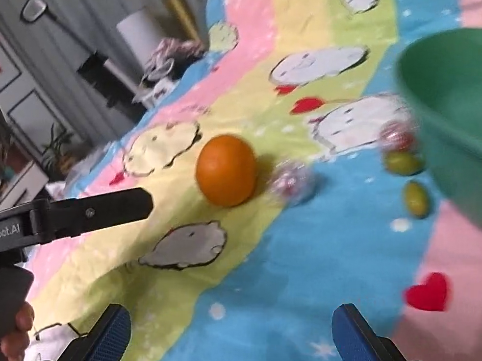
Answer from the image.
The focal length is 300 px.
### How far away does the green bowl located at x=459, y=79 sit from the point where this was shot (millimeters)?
Roughly 191 mm.

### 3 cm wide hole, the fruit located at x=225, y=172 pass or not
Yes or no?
No

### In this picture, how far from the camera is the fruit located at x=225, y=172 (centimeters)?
I'd say 24 cm.

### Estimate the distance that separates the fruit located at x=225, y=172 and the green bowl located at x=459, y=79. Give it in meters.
Roughly 0.23 m in a straight line.

